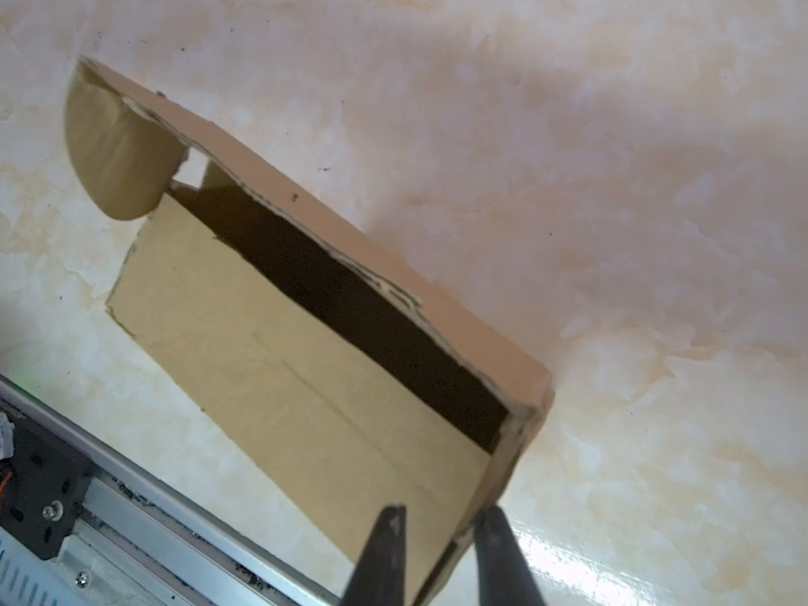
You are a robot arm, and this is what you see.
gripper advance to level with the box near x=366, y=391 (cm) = 5.1
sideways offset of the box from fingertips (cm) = 2.0 to the left
